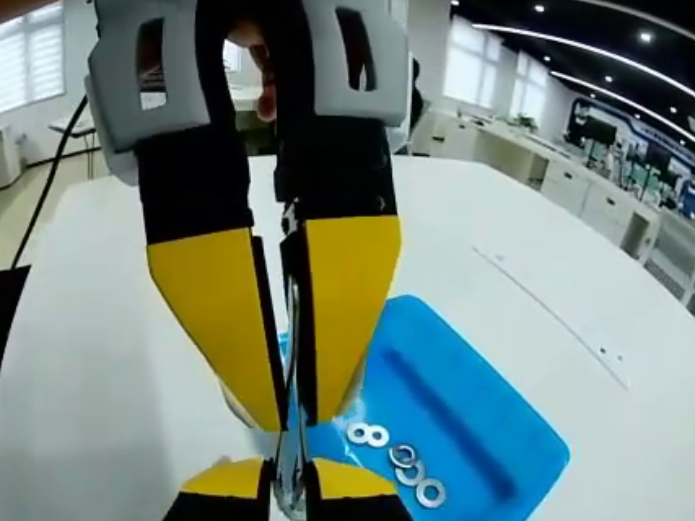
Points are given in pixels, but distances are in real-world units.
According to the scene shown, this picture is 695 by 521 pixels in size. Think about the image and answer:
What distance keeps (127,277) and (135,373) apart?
0.132 meters

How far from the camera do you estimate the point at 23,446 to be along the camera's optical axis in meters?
0.124

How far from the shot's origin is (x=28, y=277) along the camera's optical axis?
0.869 feet

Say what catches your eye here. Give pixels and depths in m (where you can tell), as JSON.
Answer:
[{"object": "container", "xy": [485, 445], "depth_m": 0.200}, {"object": "thin metal tweezers", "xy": [290, 502]}]

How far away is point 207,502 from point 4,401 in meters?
0.238

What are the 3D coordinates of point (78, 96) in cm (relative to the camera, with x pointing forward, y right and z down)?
(281.7, -301.0, -211.1)

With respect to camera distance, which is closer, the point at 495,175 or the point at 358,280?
the point at 358,280

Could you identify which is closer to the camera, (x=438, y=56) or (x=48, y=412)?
(x=48, y=412)

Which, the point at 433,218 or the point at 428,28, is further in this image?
the point at 428,28

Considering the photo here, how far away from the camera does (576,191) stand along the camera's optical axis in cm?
206.1

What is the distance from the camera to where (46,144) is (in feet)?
9.259

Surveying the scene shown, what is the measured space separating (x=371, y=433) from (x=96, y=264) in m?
0.329

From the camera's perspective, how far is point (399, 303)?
0.249m

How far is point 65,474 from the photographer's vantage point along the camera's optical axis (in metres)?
0.124

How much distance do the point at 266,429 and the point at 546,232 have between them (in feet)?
2.340

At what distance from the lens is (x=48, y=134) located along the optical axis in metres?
2.783

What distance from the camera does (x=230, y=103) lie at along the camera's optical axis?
6.7cm

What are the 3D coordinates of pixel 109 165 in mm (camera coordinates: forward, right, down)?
(59, -49, -22)
